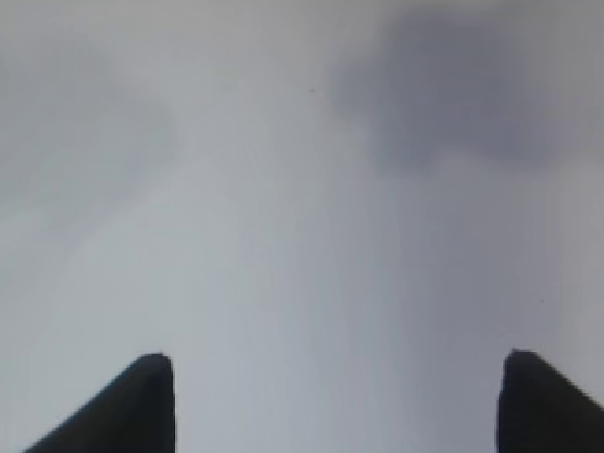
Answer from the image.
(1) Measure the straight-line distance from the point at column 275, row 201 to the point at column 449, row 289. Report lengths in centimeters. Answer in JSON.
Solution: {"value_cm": 8.1}
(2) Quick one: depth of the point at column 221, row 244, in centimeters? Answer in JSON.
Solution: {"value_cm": 27.6}
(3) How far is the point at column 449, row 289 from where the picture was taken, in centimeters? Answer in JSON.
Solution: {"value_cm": 28.0}
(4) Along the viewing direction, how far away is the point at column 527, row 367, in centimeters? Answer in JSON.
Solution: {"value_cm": 11.0}
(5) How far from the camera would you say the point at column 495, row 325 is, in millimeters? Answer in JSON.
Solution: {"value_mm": 281}
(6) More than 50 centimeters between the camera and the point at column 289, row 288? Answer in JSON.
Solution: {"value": false}
